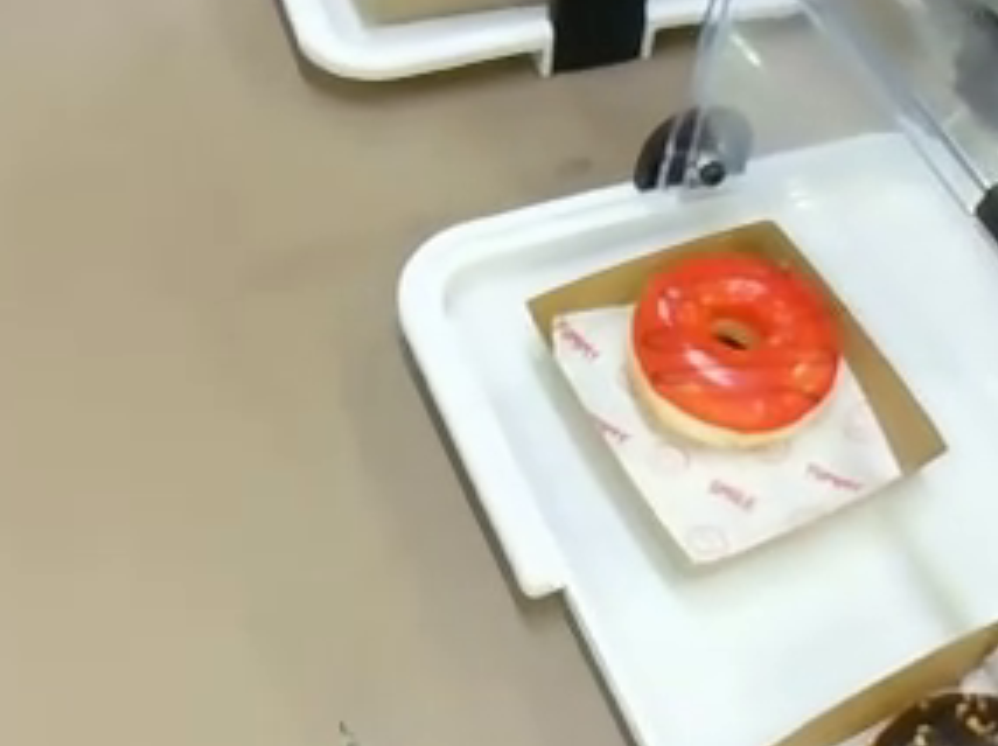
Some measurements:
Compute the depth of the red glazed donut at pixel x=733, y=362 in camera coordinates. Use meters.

about 0.523 m

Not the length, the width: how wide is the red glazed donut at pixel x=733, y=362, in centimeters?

about 8.8 cm

